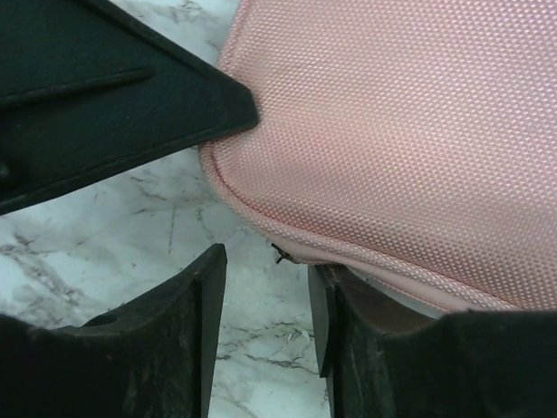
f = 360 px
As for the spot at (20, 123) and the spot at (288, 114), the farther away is the spot at (288, 114).
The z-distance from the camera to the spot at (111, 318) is 3.0 in.
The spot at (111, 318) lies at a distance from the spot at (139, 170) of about 6.8 in.
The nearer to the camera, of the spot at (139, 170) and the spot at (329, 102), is the spot at (329, 102).
